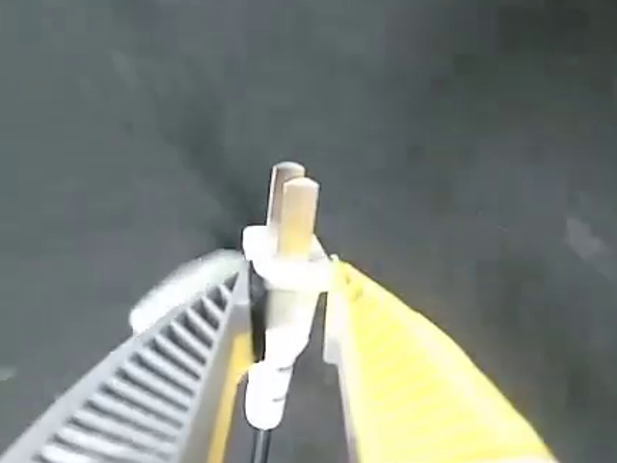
(1) Compute the depth of the point at <600, 217> in camera coordinates.
Options: 18.4 centimetres | 8.4 centimetres | 1.8 centimetres | 3.9 centimetres
Solution: 18.4 centimetres
(2) Depth of the point at <73, 43> from the viewer?
Options: 2.3 centimetres | 4.9 centimetres | 10.1 centimetres | 21.0 centimetres
Solution: 21.0 centimetres
(3) Which sits further from the lens, the point at <384, 80> or the point at <43, 363>?
Options: the point at <43, 363> | the point at <384, 80>
Solution: the point at <43, 363>
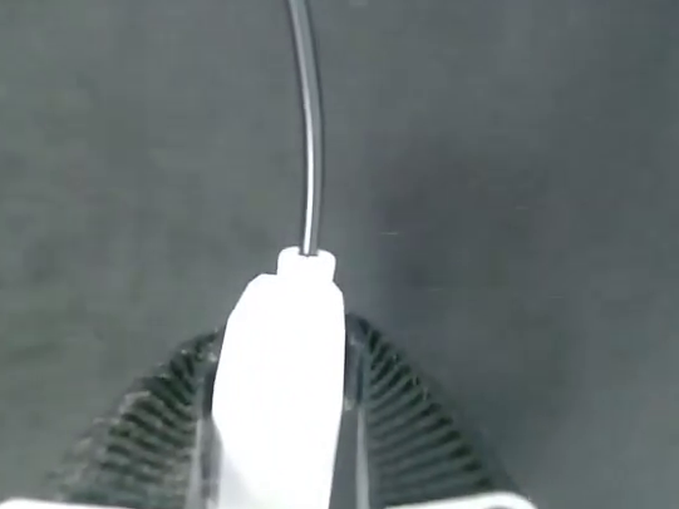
(4) Compute the depth of the point at <87, 400> in camera coordinates.
Options: 8.9 centimetres | 17.9 centimetres | 12.6 centimetres
Solution: 17.9 centimetres
(5) Depth of the white plastic plug at <279, 408> from the viewer?
Options: 21.2 centimetres | 10.7 centimetres
Solution: 10.7 centimetres
(6) Which sits further from the lens, the point at <599, 455> or the point at <581, 115>?
Options: the point at <581, 115> | the point at <599, 455>
Solution: the point at <599, 455>
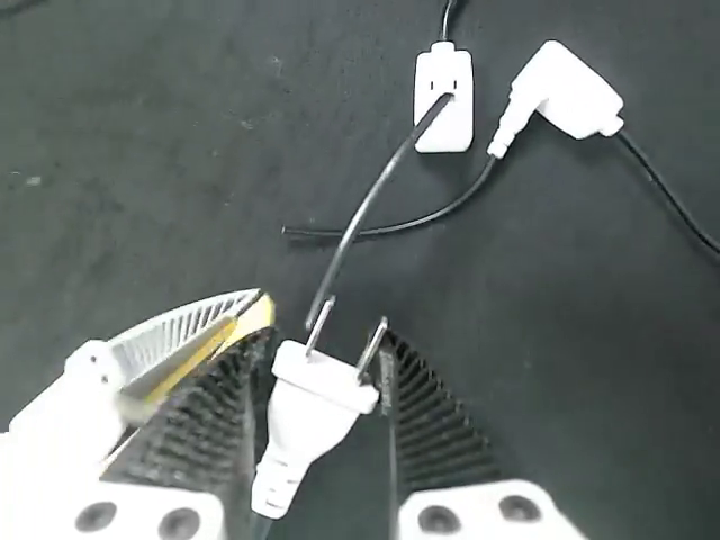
(7) Compute the depth of the white outlet socket at <446, 132> in camera coordinates.
Options: 54.1 centimetres | 25.4 centimetres
Solution: 25.4 centimetres
(8) Depth of the point at <495, 295> from the viewer?
Options: 27.2 centimetres | 52.6 centimetres
Solution: 27.2 centimetres
(9) Which sits further from the lens, the point at <47, 288> or the white two-prong plug at <309, 411>?
Options: the point at <47, 288> | the white two-prong plug at <309, 411>
Solution: the point at <47, 288>
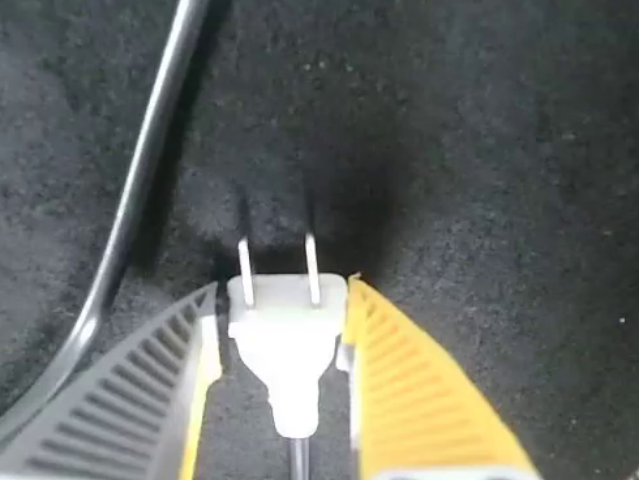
(10) Compute the depth of the point at <223, 227> in camera coordinates.
Options: 5.4 centimetres | 11.6 centimetres | 2.6 centimetres
Solution: 11.6 centimetres
(11) Depth of the plug at <282, 343> from the viewer?
Options: 11.3 centimetres | 24.7 centimetres
Solution: 11.3 centimetres
(12) Which sits further from the lens, the point at <270, 262> or the point at <151, 8>?
Options: the point at <151, 8> | the point at <270, 262>
Solution: the point at <270, 262>
